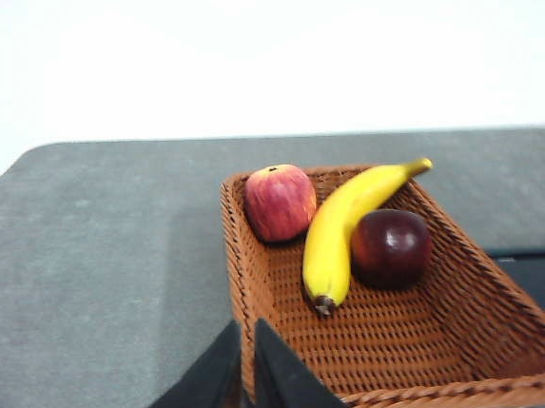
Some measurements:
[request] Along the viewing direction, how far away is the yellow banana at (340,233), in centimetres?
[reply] 38.0 cm
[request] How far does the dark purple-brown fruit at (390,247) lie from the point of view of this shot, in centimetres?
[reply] 34.5 cm
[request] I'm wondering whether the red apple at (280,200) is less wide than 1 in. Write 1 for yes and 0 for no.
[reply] 0
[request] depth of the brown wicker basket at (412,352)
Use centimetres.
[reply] 31.7 cm
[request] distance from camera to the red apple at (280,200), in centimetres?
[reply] 39.6 cm
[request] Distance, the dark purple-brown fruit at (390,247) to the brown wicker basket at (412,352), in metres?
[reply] 0.081 m
